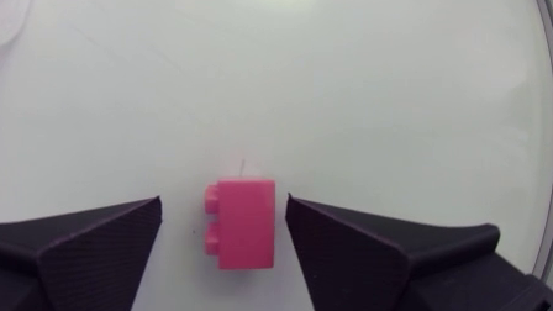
> How far away does the spot at (274, 154) sit from the point where this was shot?
126 millimeters.
> Which object has the greater depth, the spot at (101, 277) or the spot at (322, 48)?
The spot at (322, 48).
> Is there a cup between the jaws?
No, there is no cup between the jaws.
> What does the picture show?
A pink toy brick with two visible studs sits on a white surface between two dark gripper jaws.
> what depth is the red brick at pixel (241, 223) at
93 millimeters.
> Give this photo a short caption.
Pink toy brick between gripper jaws
> If I drew a straight line from the red brick at pixel (241, 223) to the spot at (127, 138), how long would it be?
66 millimeters.
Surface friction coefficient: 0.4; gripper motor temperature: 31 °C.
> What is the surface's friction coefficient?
The surface's friction coefficient is 0.4.
